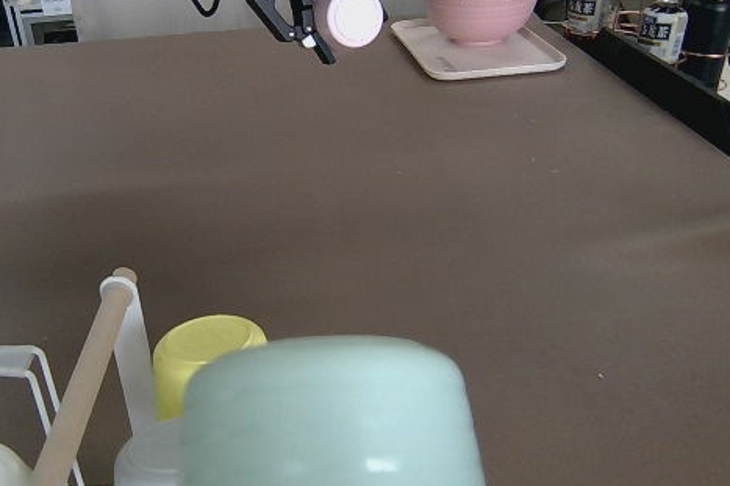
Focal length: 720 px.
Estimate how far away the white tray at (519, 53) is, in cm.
114.8
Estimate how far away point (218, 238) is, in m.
0.750
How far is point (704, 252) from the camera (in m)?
0.672
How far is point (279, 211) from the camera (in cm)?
79.1
